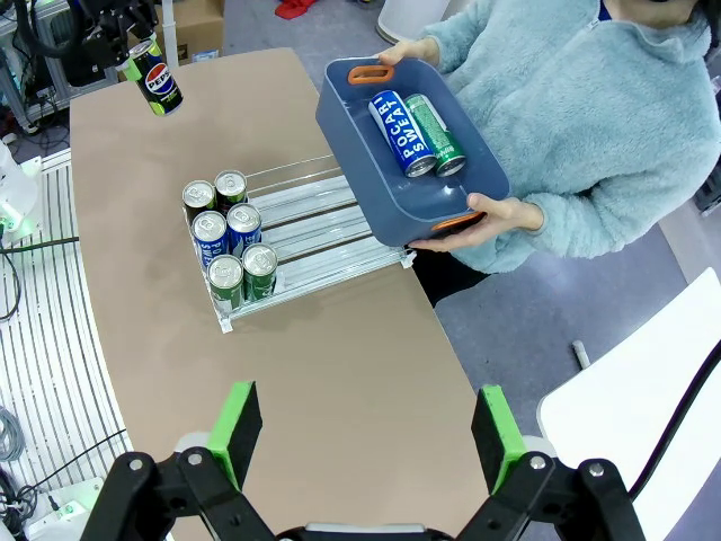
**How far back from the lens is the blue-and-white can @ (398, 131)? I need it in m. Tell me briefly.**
It's 0.57 metres away.

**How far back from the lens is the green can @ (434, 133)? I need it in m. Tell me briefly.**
It's 0.57 metres away.

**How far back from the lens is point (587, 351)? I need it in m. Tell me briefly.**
It's 1.92 metres away.

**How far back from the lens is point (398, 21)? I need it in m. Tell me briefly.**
It's 2.16 metres away.

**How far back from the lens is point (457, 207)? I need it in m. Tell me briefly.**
It's 0.61 metres away.

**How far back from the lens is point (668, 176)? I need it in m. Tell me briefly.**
It's 0.43 metres away.

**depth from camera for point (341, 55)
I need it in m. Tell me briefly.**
It's about 2.17 metres away.

